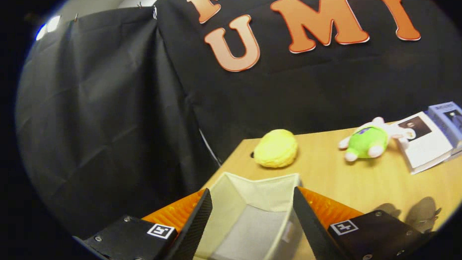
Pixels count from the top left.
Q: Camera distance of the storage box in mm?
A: 319 millimetres
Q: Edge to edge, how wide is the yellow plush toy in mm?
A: 151 millimetres
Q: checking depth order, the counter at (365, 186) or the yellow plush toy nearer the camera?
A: the counter
